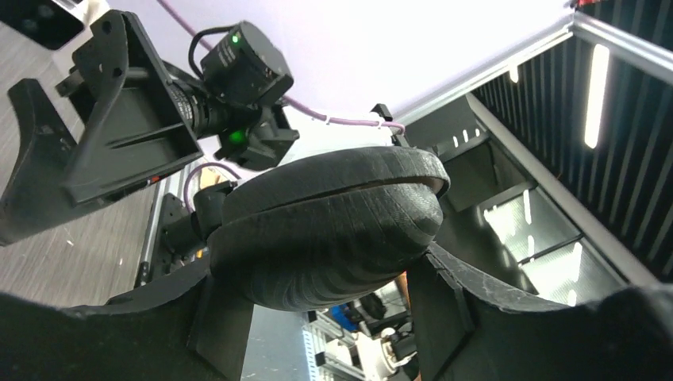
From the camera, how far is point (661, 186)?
2248mm

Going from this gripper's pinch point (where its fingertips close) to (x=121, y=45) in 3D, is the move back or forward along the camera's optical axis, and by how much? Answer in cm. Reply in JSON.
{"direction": "forward", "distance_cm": 5.3}

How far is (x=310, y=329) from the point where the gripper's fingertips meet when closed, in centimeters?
81.0

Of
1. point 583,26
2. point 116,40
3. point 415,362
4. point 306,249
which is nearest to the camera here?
point 306,249

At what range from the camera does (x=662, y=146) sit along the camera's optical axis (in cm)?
209.4

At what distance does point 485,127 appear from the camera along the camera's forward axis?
4.289 meters

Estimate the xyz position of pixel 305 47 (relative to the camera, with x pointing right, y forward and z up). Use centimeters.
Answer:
(-6.4, 70.5, 30.0)

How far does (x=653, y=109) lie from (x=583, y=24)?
1.923 meters

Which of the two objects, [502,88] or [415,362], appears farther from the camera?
[502,88]

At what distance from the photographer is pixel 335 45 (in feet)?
2.353

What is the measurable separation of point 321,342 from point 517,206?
367.1 centimetres

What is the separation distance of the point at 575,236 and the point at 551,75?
64.81 inches

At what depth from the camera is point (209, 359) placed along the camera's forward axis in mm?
88

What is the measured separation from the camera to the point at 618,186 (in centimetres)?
265.9

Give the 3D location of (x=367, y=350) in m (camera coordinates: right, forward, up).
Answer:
(0.094, 1.050, -0.485)

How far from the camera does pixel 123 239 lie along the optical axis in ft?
1.626

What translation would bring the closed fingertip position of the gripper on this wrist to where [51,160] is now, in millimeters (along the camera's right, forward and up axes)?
(-182, 70, 38)

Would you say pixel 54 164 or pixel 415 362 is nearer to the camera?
pixel 54 164

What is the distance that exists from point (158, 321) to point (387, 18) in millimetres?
755

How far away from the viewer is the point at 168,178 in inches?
25.96

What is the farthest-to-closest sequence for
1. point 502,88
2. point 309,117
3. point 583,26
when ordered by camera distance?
point 502,88, point 583,26, point 309,117

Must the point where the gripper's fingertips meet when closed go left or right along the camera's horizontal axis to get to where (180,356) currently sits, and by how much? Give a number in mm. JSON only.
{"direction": "left", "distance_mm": 30}

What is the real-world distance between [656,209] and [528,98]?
1461 millimetres

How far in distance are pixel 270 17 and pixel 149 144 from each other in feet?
1.753

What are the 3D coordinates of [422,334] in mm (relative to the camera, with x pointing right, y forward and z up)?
(28, 113, -47)

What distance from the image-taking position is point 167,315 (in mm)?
66
